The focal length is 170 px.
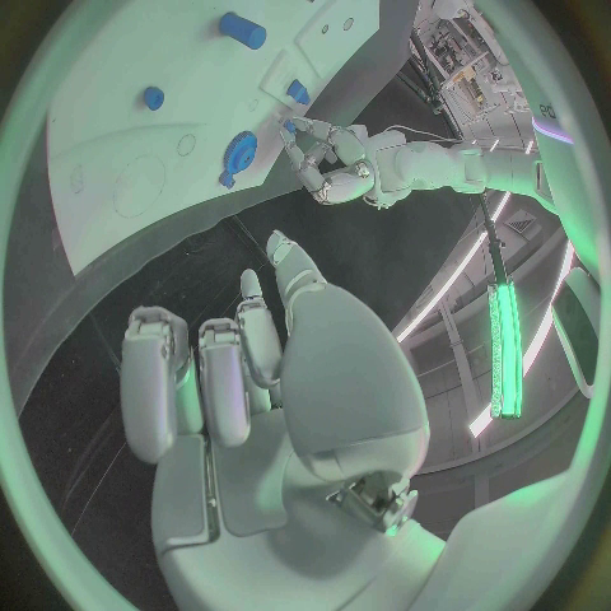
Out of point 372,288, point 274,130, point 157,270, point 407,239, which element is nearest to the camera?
point 274,130

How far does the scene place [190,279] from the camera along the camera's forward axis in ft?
2.258

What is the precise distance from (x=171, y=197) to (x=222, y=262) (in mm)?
705

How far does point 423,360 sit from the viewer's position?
2268mm

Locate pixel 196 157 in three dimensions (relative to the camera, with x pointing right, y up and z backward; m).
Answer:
(-0.128, 0.147, -0.161)

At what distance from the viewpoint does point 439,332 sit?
199.4 cm

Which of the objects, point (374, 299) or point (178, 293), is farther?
point (374, 299)

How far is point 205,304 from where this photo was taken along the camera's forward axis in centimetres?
71.6

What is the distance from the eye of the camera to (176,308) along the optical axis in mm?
614

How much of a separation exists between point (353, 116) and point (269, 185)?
1.357ft

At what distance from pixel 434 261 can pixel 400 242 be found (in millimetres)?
267

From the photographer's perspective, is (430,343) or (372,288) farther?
(430,343)

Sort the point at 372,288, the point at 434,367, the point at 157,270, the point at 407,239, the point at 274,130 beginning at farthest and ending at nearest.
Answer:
1. the point at 434,367
2. the point at 372,288
3. the point at 407,239
4. the point at 157,270
5. the point at 274,130

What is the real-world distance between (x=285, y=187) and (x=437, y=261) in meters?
0.953

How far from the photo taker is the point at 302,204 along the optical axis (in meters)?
0.880

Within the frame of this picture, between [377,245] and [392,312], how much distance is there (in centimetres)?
40.7

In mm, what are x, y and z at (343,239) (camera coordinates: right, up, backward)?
(245, 291, -926)

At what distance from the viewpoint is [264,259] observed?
100.2 cm

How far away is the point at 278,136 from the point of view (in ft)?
0.904

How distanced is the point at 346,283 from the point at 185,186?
3.157 ft

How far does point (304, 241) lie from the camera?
0.966 metres

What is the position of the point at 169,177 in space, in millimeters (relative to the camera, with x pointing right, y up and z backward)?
(-152, 119, -147)

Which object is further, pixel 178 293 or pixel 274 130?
pixel 178 293
